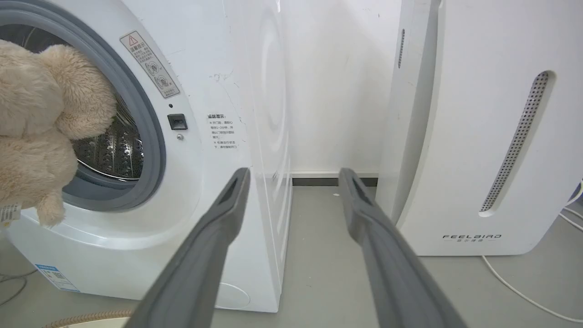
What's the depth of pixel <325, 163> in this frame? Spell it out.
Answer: Ninety centimetres
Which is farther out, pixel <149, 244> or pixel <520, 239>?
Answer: Pixel <520, 239>
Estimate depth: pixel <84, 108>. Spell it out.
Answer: Twenty-eight centimetres
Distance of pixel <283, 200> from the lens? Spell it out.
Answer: Sixty-three centimetres
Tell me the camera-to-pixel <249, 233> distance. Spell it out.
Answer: Thirty-seven centimetres
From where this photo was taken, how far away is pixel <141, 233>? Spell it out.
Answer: Forty-three centimetres
